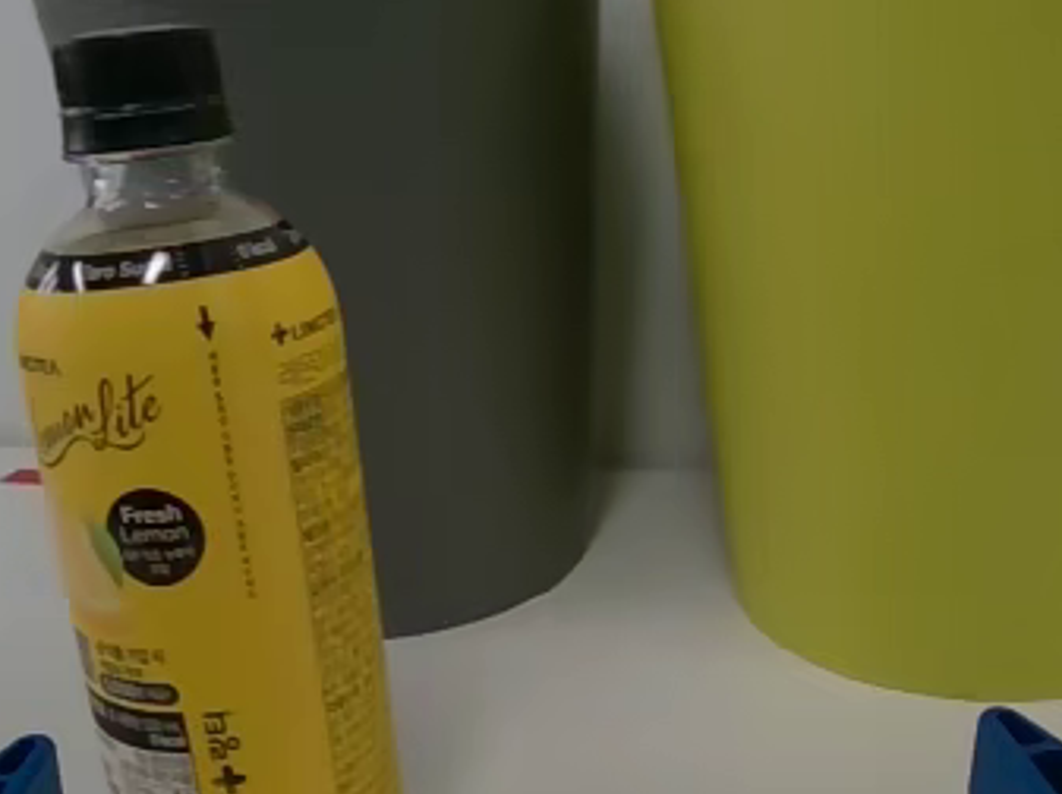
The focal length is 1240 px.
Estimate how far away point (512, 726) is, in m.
0.37
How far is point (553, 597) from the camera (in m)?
0.45
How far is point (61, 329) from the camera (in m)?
0.22
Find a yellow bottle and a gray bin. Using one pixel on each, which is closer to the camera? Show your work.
Yellow bottle: at (190, 392), depth: about 22.2 cm
Gray bin: at (442, 133), depth: about 37.1 cm
Depths: 22.2 < 37.1
Closer to the camera: yellow bottle
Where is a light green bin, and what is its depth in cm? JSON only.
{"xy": [987, 247], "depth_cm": 31.0}
